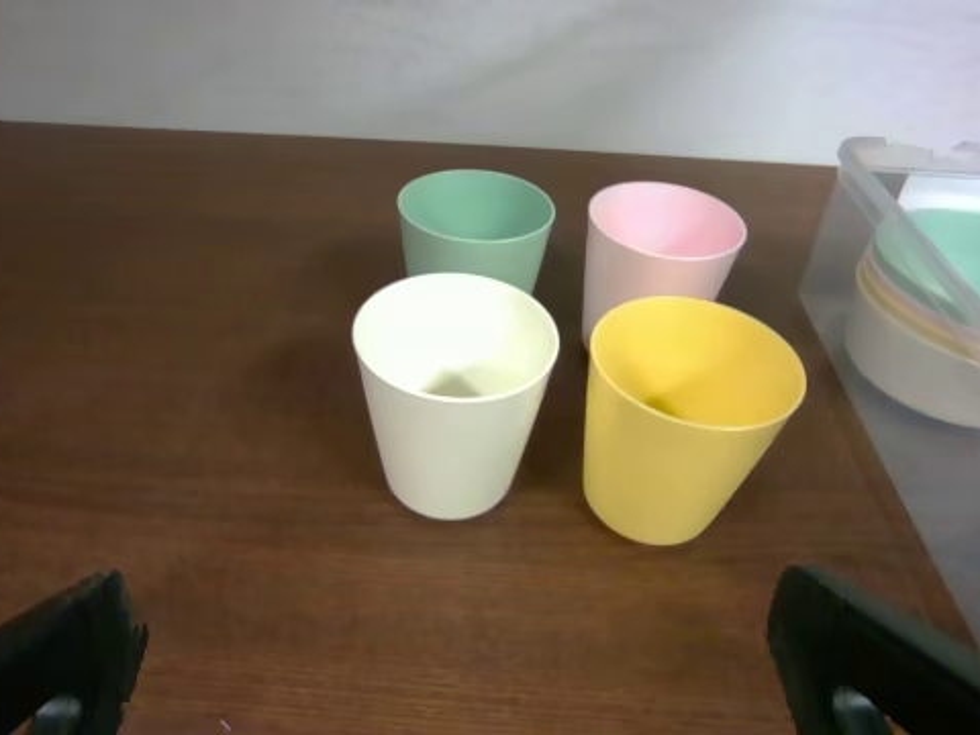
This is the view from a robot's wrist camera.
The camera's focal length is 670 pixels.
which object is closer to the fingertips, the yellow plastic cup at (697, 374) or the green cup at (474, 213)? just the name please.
yellow plastic cup
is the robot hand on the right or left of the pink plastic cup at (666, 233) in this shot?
left
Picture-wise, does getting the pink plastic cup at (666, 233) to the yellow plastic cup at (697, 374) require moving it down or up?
down
